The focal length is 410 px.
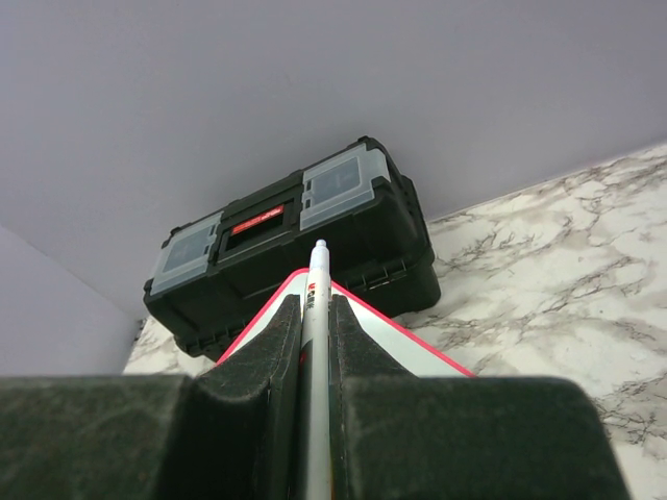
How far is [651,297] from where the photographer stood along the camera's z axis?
1.520 feet

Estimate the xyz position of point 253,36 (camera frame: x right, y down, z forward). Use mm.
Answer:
(-110, -288, 543)

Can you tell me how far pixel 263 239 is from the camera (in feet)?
1.798

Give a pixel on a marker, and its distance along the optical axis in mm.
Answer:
[318,273], 162 mm

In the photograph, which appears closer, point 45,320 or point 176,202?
point 176,202

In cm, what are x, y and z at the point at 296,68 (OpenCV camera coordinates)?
(-5.5, -25.6, 56.8)

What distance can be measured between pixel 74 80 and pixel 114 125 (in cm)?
7.8

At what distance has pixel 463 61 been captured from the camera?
0.550 metres

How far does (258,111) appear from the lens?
616 millimetres

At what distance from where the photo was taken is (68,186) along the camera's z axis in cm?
73.3

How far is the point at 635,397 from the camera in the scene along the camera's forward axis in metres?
0.407

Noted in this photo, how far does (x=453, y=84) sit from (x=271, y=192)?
305mm

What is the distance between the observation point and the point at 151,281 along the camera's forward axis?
61.4 centimetres

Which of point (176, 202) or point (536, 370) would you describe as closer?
point (536, 370)

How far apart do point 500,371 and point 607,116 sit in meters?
0.406

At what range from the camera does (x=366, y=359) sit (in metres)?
0.087

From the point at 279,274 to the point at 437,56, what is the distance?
0.360 m

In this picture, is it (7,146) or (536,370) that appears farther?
(7,146)
